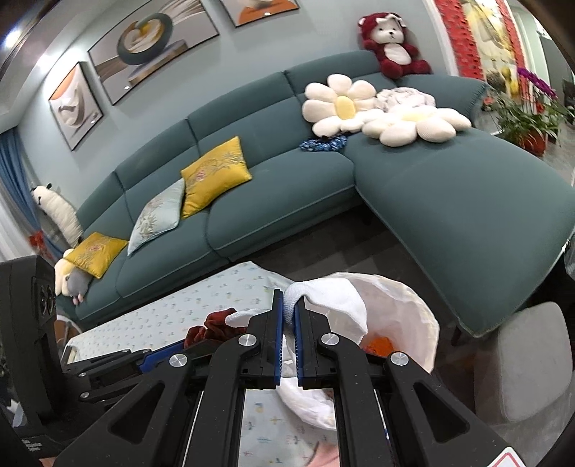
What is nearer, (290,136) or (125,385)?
(125,385)

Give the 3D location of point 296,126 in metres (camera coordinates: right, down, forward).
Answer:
(0.046, -0.696, 1.224)

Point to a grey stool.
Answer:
(528, 359)

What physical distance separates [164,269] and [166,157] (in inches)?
32.70

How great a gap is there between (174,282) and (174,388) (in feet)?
3.582

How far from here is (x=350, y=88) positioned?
1.117 meters

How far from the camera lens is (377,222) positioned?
1.105 m

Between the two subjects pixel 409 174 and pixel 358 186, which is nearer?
pixel 409 174

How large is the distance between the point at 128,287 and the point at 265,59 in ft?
5.480

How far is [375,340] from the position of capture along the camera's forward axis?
0.441 meters

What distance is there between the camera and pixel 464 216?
16.44 inches

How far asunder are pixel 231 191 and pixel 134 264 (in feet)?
2.214

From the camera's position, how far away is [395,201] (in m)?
0.609

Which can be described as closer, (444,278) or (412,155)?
(444,278)

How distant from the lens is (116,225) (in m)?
1.359

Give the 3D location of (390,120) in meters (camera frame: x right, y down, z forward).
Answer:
(0.447, -0.530, 0.801)

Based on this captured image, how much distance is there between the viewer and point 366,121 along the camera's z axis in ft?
3.042

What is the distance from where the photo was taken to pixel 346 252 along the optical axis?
1.055 metres
